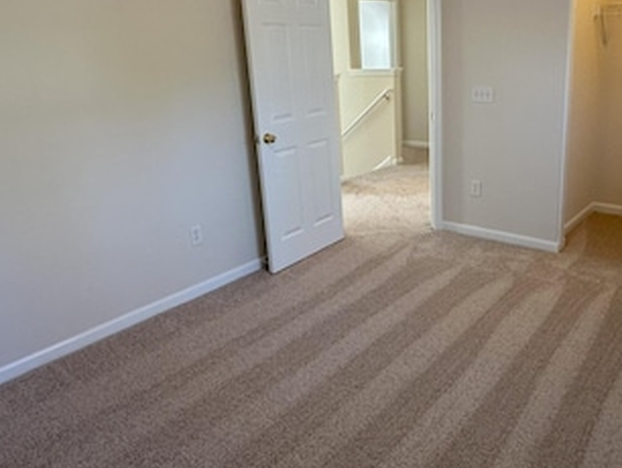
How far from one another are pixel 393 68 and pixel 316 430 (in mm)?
5621

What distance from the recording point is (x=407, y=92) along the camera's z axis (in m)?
7.09

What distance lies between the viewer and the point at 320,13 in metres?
3.44

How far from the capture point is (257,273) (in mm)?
3586

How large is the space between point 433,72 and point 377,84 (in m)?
3.00

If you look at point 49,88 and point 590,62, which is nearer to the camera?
point 49,88

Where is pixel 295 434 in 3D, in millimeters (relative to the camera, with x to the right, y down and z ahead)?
(-30, 759, 2103)

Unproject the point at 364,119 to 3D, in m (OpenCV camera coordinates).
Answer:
(0.75, -1.50, 6.46)

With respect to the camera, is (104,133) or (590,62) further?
(590,62)

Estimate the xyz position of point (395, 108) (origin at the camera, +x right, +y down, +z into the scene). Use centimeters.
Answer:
(117, -168, 661)

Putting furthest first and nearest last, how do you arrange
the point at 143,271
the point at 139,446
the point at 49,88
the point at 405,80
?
the point at 405,80 → the point at 143,271 → the point at 49,88 → the point at 139,446

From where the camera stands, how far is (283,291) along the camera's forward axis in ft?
10.8

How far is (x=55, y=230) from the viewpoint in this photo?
272 cm

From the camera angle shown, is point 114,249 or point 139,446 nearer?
point 139,446

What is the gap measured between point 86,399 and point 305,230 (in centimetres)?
170

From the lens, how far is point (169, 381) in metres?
2.54

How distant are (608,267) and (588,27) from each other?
177cm

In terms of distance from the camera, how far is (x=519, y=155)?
3.43 m

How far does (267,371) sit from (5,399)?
113 cm

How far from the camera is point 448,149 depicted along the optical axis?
3794 millimetres

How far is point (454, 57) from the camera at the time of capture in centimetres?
352

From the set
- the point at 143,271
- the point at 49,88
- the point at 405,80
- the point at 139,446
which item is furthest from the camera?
the point at 405,80

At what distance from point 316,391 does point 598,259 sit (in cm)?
221
